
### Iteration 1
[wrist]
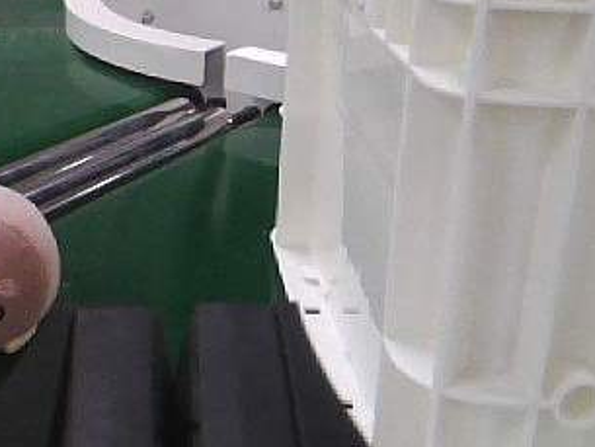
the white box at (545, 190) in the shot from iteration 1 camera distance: 28.0 cm
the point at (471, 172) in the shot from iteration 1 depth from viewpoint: 27.7 cm

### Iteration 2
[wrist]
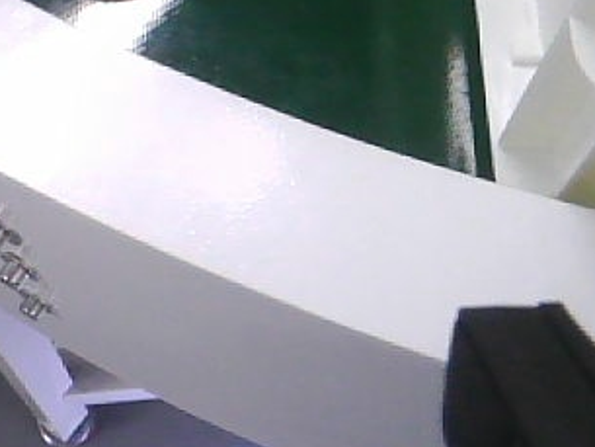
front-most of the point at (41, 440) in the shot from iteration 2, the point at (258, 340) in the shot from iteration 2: The point at (258, 340) in the shot from iteration 2
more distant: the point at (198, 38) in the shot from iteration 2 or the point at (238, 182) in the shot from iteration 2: The point at (198, 38) in the shot from iteration 2
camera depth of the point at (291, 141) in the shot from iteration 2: 31.2 cm
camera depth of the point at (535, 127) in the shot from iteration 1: 27.2 cm
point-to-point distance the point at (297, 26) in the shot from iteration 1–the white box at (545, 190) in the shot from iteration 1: 25.3 cm
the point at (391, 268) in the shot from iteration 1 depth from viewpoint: 31.4 cm
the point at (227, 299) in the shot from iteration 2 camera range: 31.1 cm
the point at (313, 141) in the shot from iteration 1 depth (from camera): 52.7 cm
